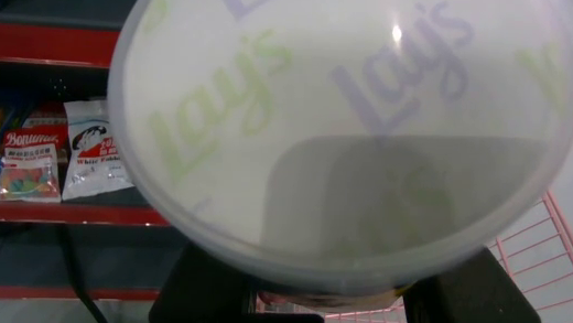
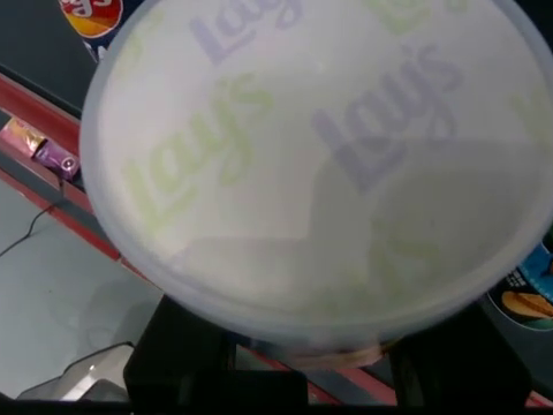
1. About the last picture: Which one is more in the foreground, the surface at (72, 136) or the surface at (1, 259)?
The surface at (72, 136) is nearer the lens.
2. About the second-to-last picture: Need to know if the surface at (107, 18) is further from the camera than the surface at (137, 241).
no
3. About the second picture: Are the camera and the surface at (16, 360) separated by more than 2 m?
no
